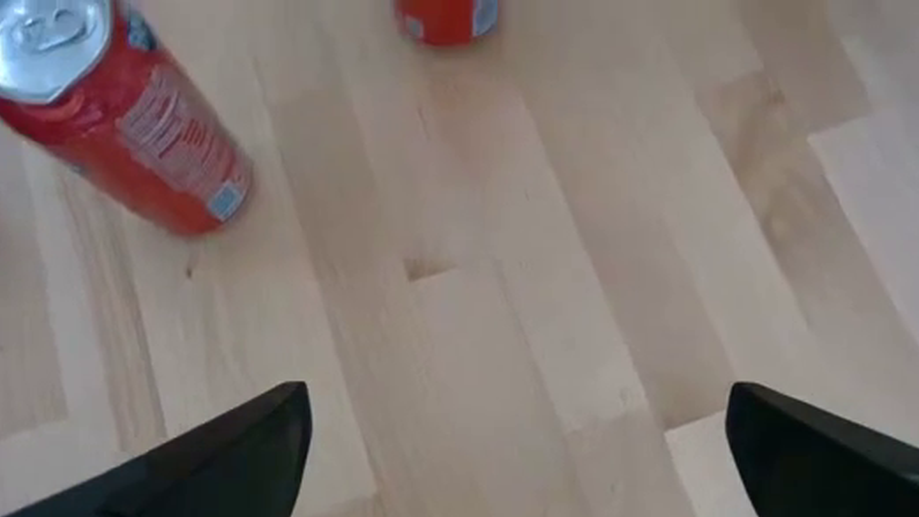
Does pointing the jaws straight at the silver lid require an upward or a downward shift in the gripper camera image?

For pointing at the silver lid, the required shift in the wrist image is up.

Give the two-axis move, ignoring depth, that centers the gripper on the can at 82,82. [millimetres]

For the TCP to aim directly at the can at 82,82, the required in-plane correction is 150 mm left and 63 mm up.

Tell me which way, left or right, the TCP should go for the silver lid.

For alignment with the silver lid, the direction of travel is left.

Along the approach axis only, how far from the fingertips to the can at 82,82? [millimetres]

In the gripper's forward direction, the gap from the tips to the can at 82,82 measures 122 mm.

